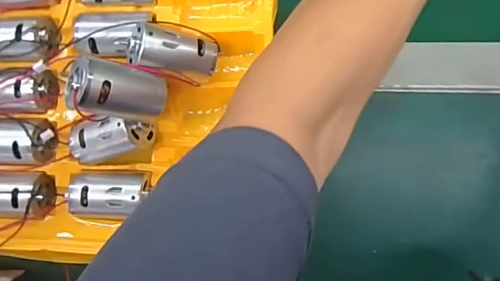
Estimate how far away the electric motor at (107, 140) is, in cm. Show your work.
Opposite edges: (68, 145), (156, 130)
Real span: about 6.6 cm
Apparent span = sqrt((156 - 68)^2 + (145 - 130)^2) = 89 px
Focal length: about 440 px
Distance from the camera = focal length * real span / apparent span = 440 * 6.6 / 89 = 32.6 cm
